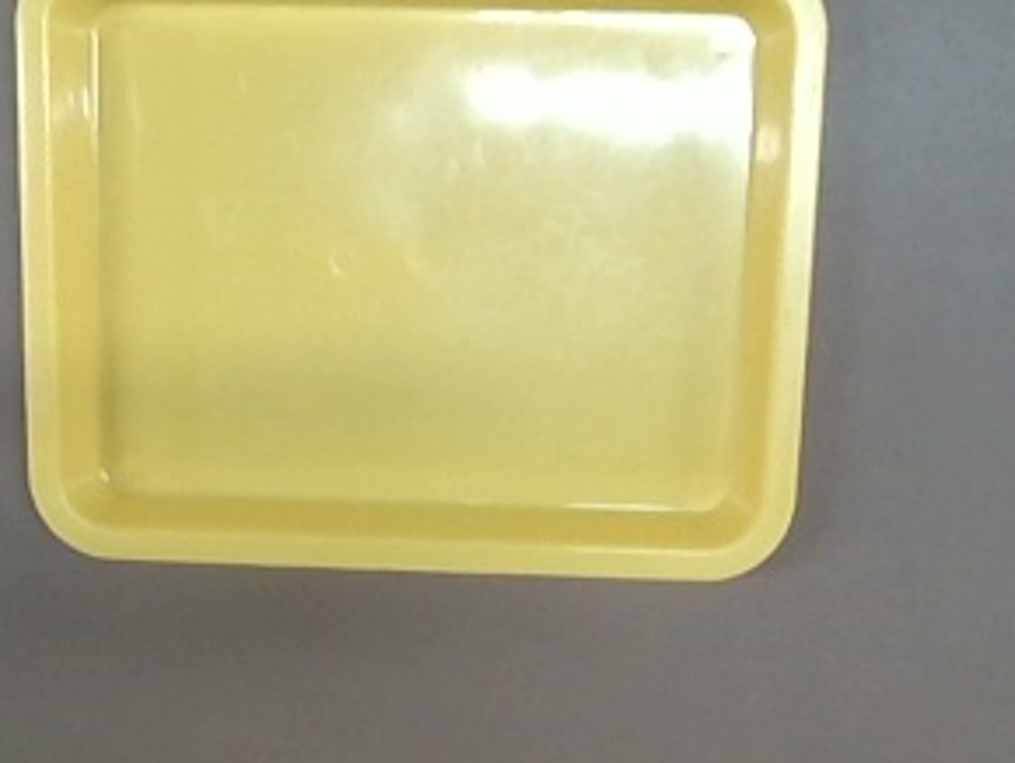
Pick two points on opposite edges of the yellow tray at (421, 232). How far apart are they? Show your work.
Actual size ≈ 33.0 cm
Edges: (27, 244), (811, 263)
Size in the image = √((811 - 27)² + (263 - 244)²) = 784 px
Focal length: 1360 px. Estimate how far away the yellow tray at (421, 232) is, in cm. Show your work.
Depth = focal length · actual size / size in the image = 1360 · 33.0 / 784 = 57.2 cm
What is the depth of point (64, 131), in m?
0.579
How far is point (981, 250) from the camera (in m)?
0.581
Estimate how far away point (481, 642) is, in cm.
62.3
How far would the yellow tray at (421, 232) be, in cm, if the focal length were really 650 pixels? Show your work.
Depth = focal length · actual size / size in the image = 650 · 33.0 / 784 = 27.4 cm
